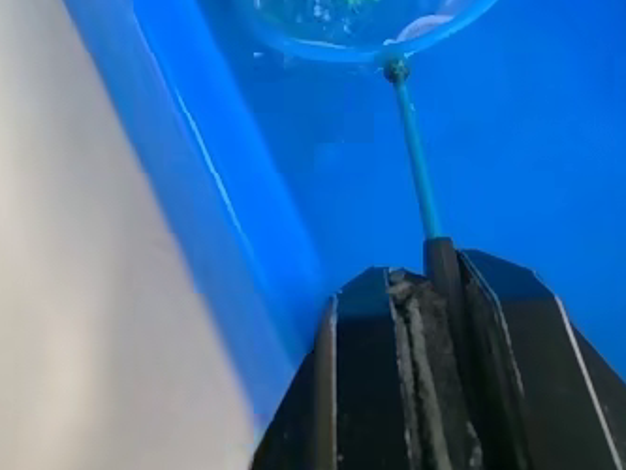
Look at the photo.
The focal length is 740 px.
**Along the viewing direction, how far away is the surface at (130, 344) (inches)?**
~7.2 inches

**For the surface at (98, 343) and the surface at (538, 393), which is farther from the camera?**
the surface at (98, 343)

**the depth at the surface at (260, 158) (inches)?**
~4.2 inches

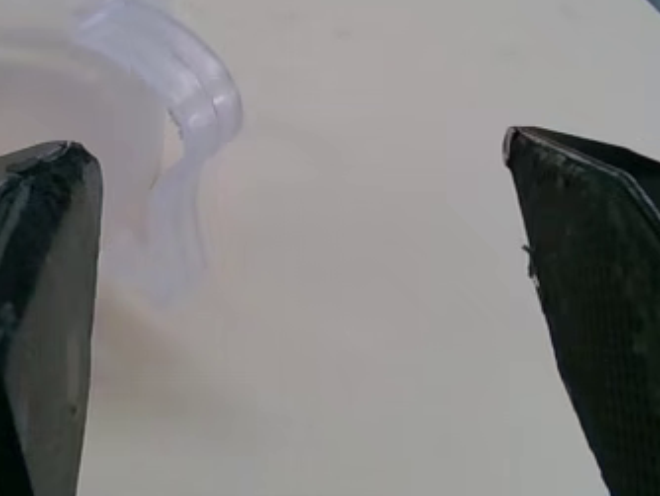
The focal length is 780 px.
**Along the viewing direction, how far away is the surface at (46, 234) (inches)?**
~2.8 inches

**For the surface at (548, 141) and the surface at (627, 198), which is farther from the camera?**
the surface at (548, 141)

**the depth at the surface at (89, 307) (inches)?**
~3.5 inches

